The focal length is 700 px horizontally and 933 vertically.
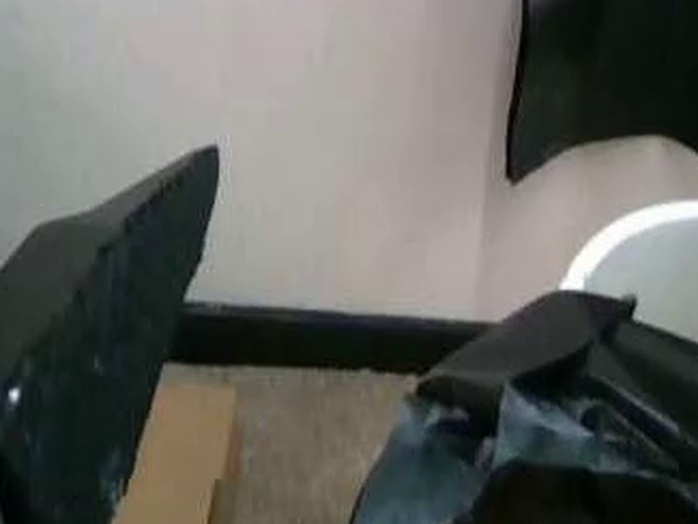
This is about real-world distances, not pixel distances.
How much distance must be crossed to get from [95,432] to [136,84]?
0.468 m

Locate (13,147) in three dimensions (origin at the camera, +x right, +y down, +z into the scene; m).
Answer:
(-0.248, -0.066, 0.551)

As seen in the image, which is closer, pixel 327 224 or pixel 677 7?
pixel 677 7

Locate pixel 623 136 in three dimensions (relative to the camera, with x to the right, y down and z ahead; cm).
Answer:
(21.9, -7.4, 52.5)

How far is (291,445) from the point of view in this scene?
626 mm

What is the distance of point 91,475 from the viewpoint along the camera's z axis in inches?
3.52

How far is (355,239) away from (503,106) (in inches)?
5.93

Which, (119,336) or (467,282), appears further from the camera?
(467,282)

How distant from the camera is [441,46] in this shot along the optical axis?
0.506 meters

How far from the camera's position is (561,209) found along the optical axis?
0.567 meters

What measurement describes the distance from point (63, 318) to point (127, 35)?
1.518ft

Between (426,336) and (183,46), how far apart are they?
291 millimetres

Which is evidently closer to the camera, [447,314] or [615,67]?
[615,67]

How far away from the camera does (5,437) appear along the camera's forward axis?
0.076 metres

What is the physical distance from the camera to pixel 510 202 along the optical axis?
22.23 inches

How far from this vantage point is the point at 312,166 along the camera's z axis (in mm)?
554

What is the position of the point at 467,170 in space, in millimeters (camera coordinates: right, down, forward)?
(97, -55, 550)

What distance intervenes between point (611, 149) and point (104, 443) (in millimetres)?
526

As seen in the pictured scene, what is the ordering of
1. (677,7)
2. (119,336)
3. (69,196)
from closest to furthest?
(119,336) → (677,7) → (69,196)

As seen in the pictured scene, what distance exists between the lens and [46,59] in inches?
20.50

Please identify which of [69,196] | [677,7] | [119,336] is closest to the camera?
[119,336]

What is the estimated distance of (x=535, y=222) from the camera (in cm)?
57.2
